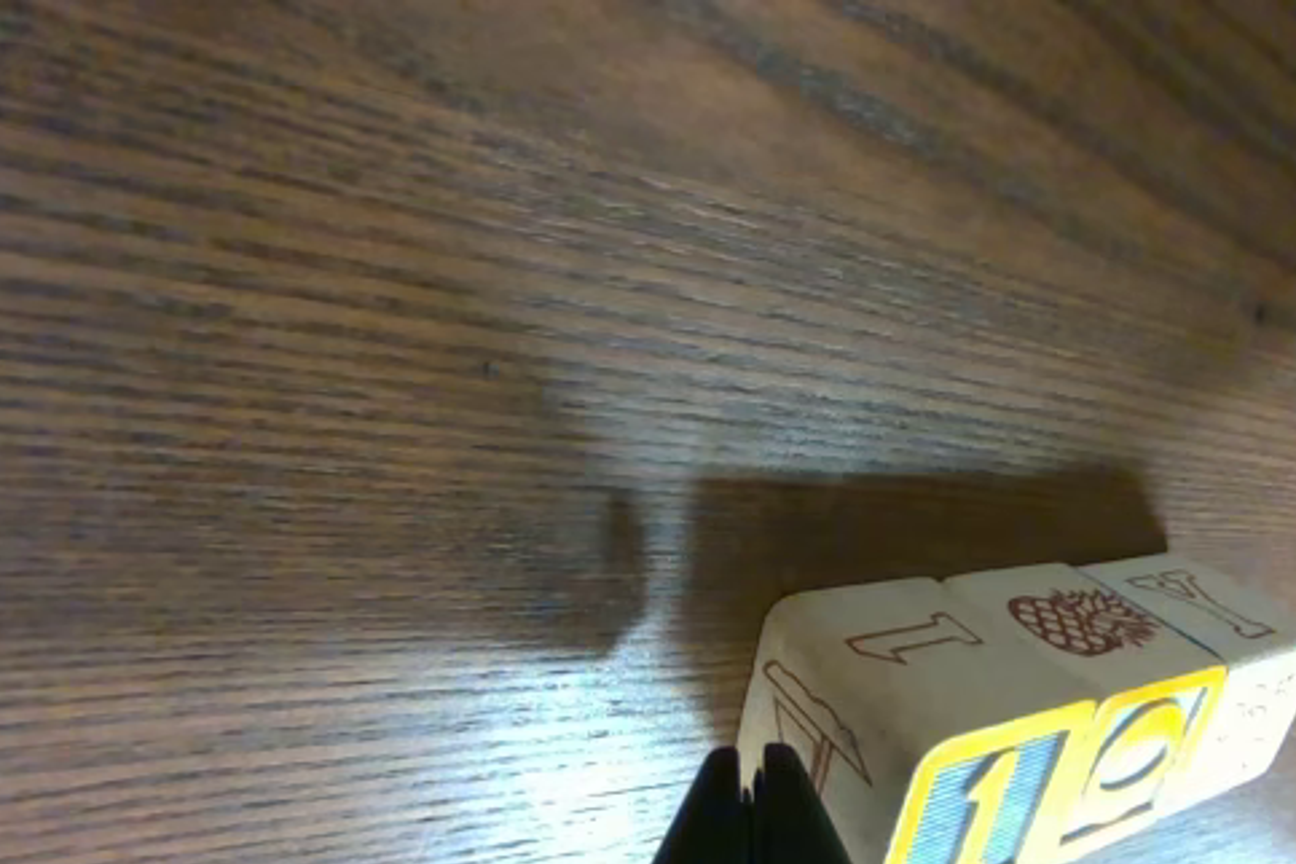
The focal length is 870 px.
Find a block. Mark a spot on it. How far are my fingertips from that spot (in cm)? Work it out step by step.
Where the fingertips would meet: pixel (750, 794), depth ≈ 9.5 cm
Block: pixel (1267, 642), depth ≈ 12.9 cm
Forward = object depth − fingertip depth = 12.9 − 9.5 = 3.4 cm
Right of the fingertips ≈ 7.7 cm
Down from the fingertips ≈ -1.0 cm
Distance = √(forward² + right² + down²) = √(3.4² + 7.7² + (-1.0)²) = 8.5 cm
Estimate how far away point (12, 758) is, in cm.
7.3
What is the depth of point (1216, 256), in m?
0.133
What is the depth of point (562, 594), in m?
0.095
